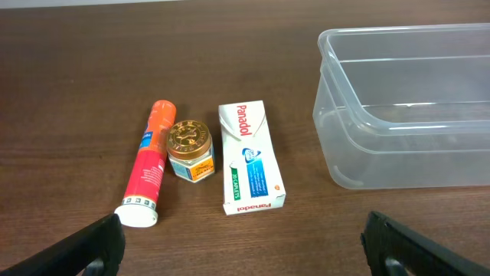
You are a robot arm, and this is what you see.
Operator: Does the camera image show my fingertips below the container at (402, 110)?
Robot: Yes.
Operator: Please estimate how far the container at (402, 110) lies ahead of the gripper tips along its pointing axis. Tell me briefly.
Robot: Close to 0.223m.
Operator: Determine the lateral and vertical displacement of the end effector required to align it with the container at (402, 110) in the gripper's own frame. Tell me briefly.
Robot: Go 0.196m to the right and 0.033m down.
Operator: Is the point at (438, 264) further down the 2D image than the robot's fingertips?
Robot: Yes.
